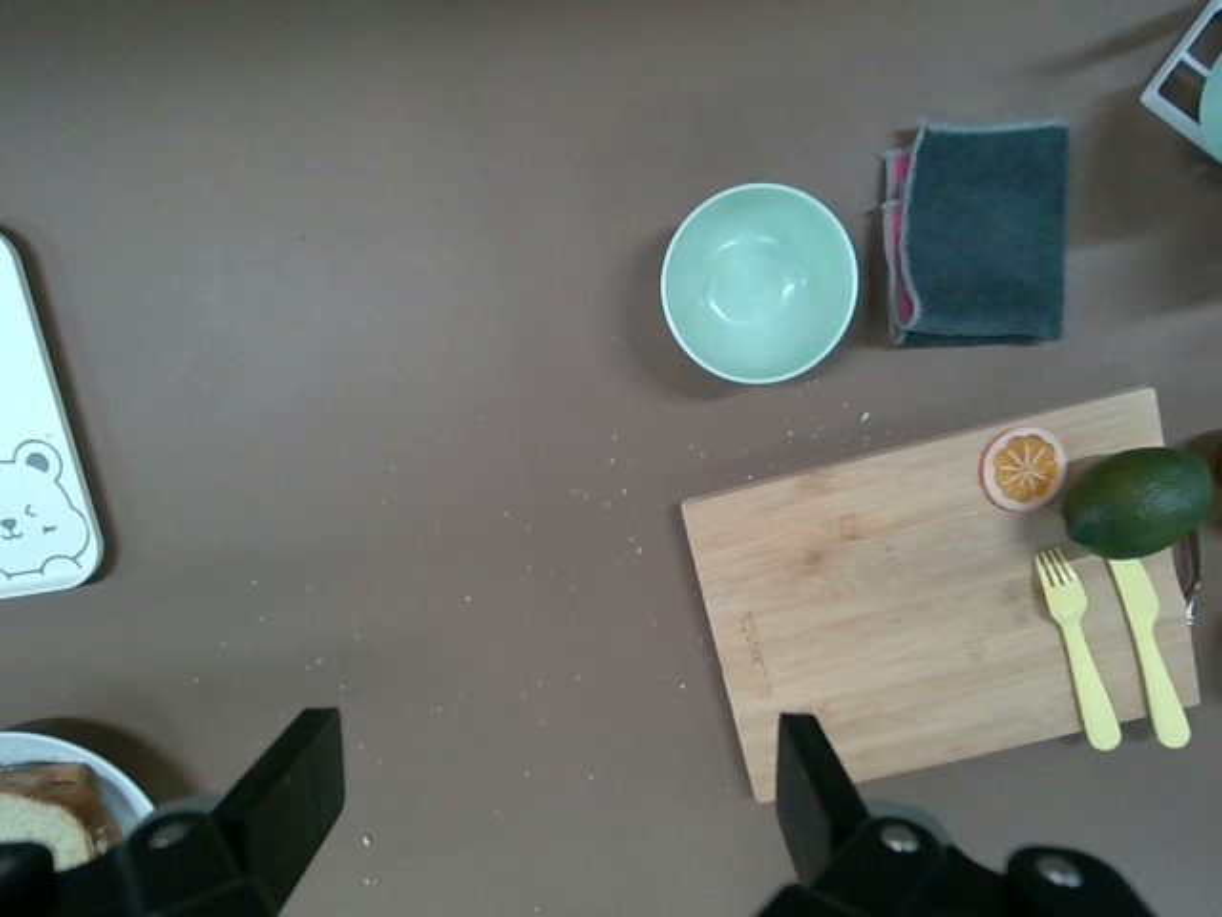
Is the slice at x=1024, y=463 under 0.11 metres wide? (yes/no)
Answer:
yes
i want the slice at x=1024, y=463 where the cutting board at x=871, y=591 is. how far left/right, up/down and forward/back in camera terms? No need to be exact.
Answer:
left: 0.10 metres, down: 0.09 metres, forward: 0.02 metres
